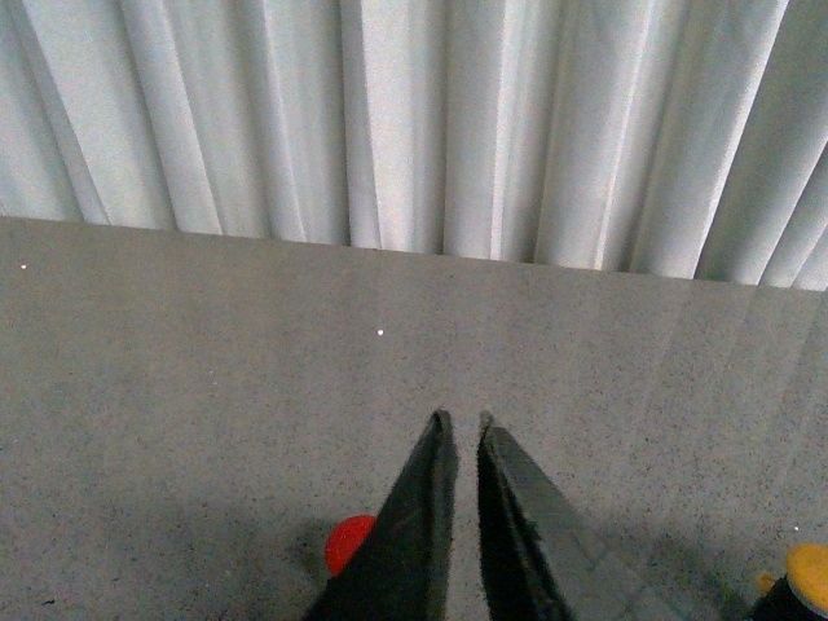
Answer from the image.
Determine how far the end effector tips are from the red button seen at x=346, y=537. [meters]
0.193 meters.

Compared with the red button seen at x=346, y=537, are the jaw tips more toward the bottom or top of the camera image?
Top.

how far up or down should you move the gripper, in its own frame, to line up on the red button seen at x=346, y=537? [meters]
Down: 0.162 meters.

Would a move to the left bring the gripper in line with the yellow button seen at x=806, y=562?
No.

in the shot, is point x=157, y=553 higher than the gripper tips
No.

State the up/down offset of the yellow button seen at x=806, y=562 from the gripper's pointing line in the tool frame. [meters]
Down: 0.172 meters.

